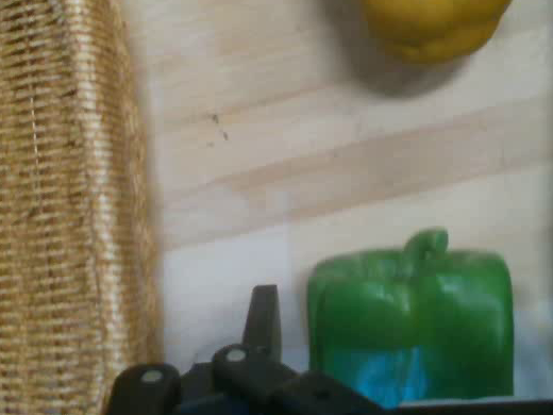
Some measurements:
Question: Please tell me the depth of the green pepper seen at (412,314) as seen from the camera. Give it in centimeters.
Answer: approximately 19.0 centimeters

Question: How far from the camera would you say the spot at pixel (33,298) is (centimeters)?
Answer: approximately 27.2 centimeters

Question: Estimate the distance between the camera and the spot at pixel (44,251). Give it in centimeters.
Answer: approximately 27.1 centimeters

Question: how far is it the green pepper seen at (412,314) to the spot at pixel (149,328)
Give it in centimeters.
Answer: approximately 10.5 centimeters

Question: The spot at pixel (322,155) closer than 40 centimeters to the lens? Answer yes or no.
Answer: yes

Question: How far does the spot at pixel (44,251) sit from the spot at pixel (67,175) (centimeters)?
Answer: approximately 3.3 centimeters

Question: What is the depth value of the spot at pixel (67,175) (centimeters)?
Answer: approximately 27.0 centimeters

